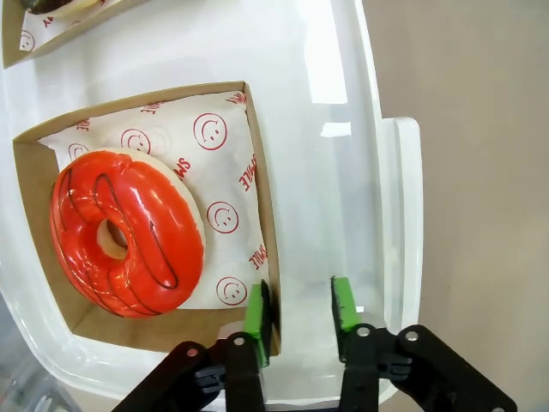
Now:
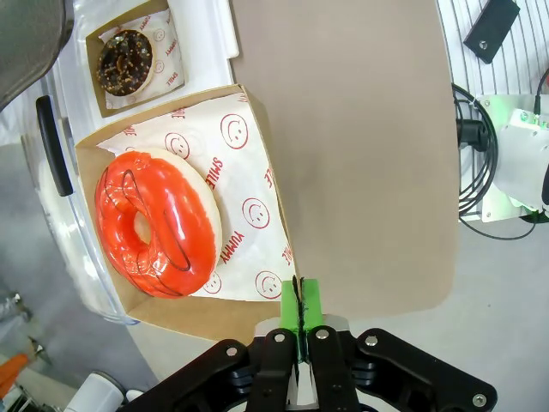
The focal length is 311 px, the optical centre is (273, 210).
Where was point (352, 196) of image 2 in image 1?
[536, 262]
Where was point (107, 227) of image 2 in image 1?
moved
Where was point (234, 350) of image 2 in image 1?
on the gripper
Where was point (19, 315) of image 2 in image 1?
out of view
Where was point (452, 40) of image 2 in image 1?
out of view
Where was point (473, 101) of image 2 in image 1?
out of view
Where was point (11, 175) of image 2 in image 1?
out of view
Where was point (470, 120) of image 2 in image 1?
out of view
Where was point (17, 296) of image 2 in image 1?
out of view
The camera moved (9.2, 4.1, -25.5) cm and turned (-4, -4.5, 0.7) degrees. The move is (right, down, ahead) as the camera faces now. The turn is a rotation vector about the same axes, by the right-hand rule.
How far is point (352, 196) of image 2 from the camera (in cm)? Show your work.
In image 1: (536, 262)
Lens distortion: too large to triangulate
Depth by eye ≈ 40.0 cm
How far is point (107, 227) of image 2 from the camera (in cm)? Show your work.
In image 1: it moved, so can't triangulate
Depth by eye ≈ 16.6 cm
